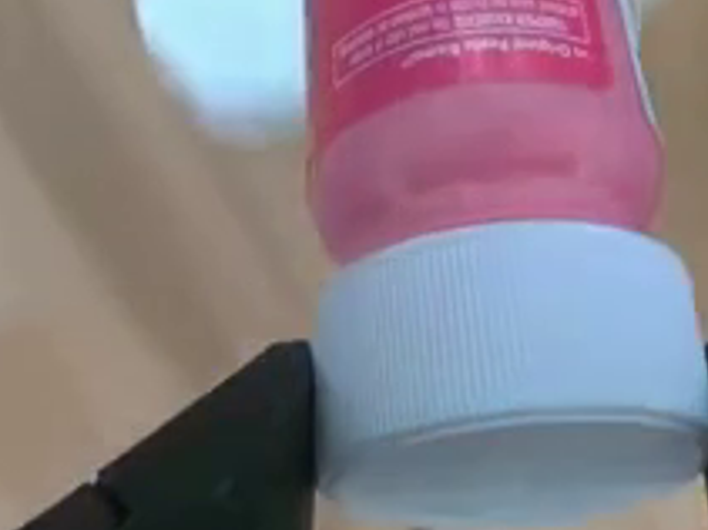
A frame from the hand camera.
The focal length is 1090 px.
(1) Need depth of the pink bottle seen at (478, 8) from the camera. Give it in cm. Tell me briefly.
Solution: Roughly 10 cm from the viewpoint.
(2) How far are the pink bottle seen at (478, 8) and the spot at pixel (515, 357) from each other (cm)? Tell me briefly.
Solution: approx 3 cm
(3) Is the camera more than 8.9 cm away from the spot at pixel (219, 62)?
Solution: yep
(4) Given the spot at pixel (162, 370) and the spot at pixel (508, 256), return the one farther from the camera. Tell me briefly.
Solution: The spot at pixel (162, 370) sits farther back.
(5) Compute the depth of the spot at pixel (464, 404) in camera coordinates. Give it in cm. Tell me briefly.
Solution: About 9 cm.
